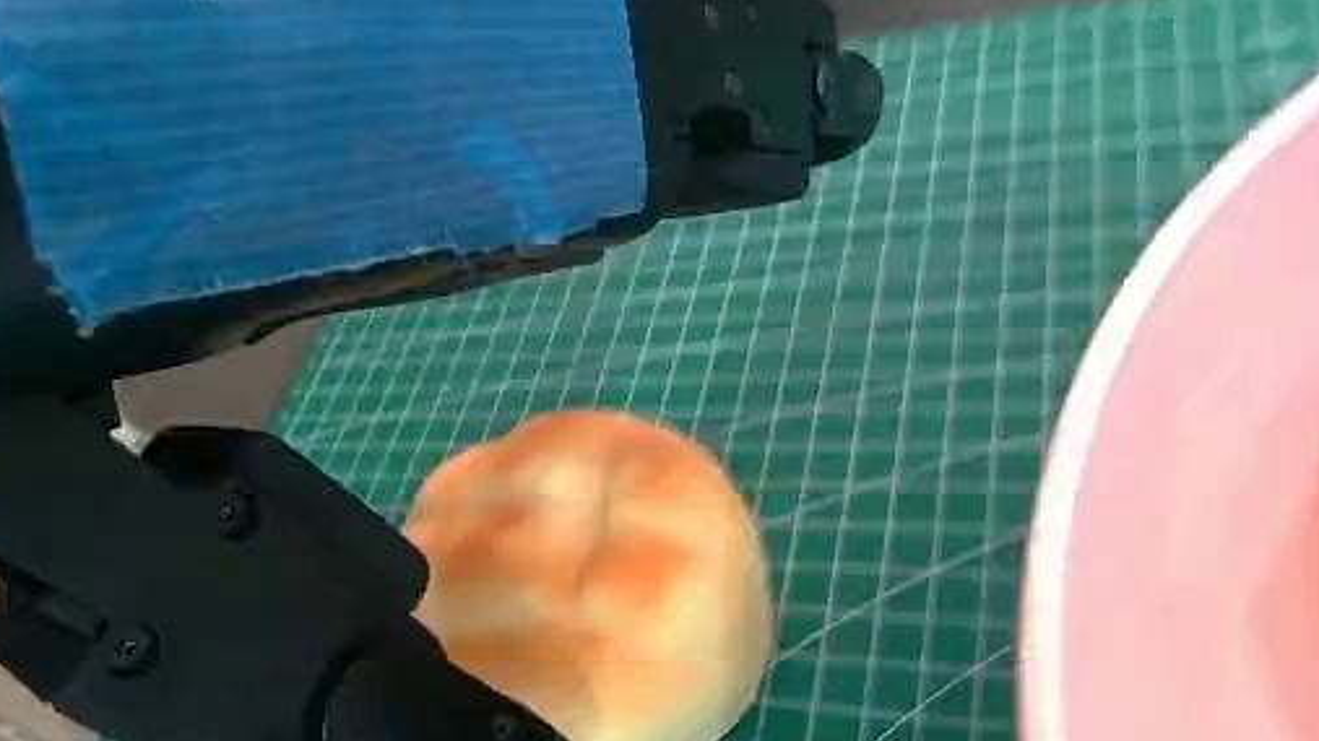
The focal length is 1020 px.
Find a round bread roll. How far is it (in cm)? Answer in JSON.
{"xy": [591, 547], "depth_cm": 17.6}
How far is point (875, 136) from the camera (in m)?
0.276
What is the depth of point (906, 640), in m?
0.192
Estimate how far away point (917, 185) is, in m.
0.260
